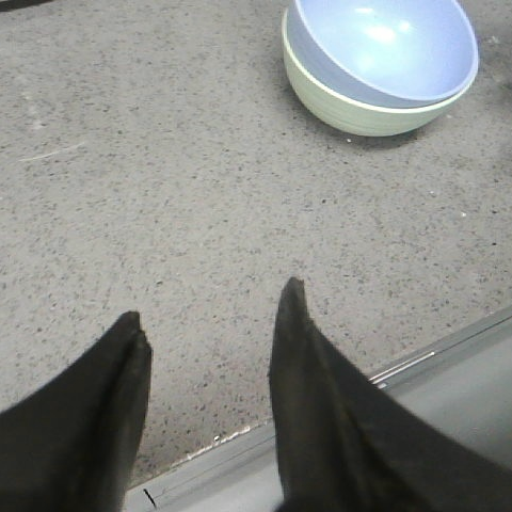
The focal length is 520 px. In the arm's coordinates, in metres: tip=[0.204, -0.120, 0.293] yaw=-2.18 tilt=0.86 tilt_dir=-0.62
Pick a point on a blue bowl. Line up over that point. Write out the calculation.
Blue bowl: at (395, 53)
Going straight down, the gripper lands at: (203, 465)
Gap right in the image ≈ 0.138 m
Gap up in the image ≈ 0.294 m
Image right, in the arm's axes = (cos(yaw), sin(yaw)) = (cos(-2.18), sin(-2.18)) = (-0.572, -0.820)
Image up, in the arm's axes = (-sin(yaw), cos(yaw)) = (0.820, -0.572)
Move = gap right * image right + gap up * image up = 0.138 * (-0.572, -0.820) + 0.294 * (0.820, -0.572) = (0.162, -0.281) m
Target = tip + move = (0.204, -0.120) + (0.162, -0.281) = (0.366, -0.401) m
Length of the move = sqrt(0.162^2 + (-0.281)^2) = 0.324 m
Lined up before the move (within 0.02 m)? 0.324 >= 0.02, so no
